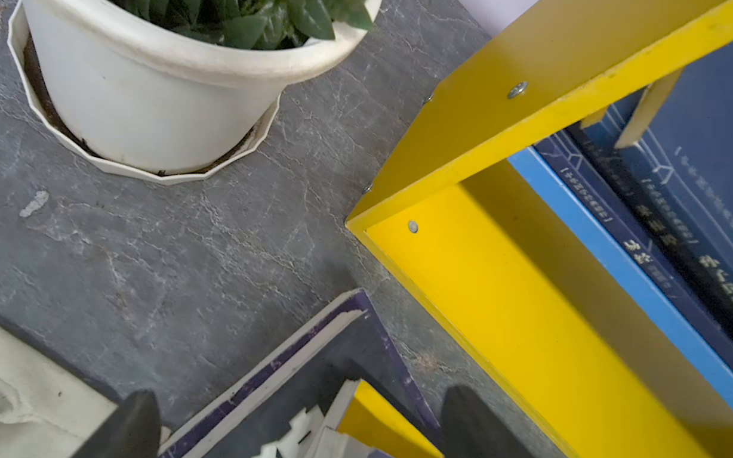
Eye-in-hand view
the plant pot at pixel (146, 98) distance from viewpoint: 0.149 m
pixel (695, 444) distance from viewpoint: 0.457 m
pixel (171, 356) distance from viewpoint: 0.215 m
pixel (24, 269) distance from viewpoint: 0.181 m
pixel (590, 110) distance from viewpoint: 0.175 m
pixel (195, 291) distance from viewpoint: 0.230 m
